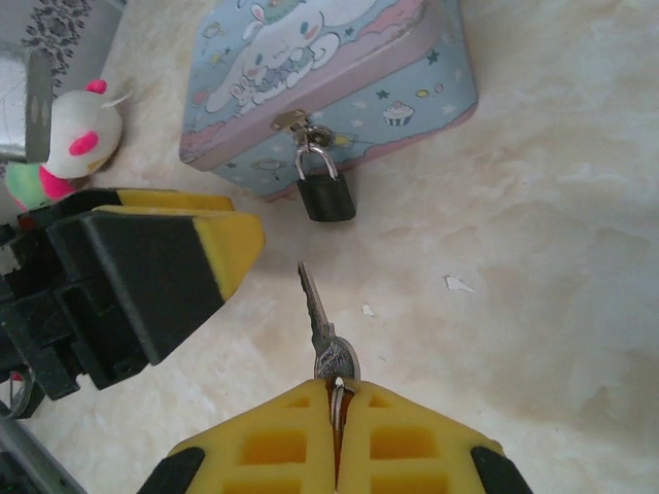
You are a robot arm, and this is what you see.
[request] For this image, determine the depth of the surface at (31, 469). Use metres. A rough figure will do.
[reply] 0.42 metres
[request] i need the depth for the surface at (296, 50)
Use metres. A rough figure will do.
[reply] 0.21 metres
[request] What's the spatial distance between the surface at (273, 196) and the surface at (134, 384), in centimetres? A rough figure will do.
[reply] 21 centimetres
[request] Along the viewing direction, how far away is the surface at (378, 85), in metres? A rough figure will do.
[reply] 0.20 metres
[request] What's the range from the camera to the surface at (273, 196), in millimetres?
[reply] 301 millimetres
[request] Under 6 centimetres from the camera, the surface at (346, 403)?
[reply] no
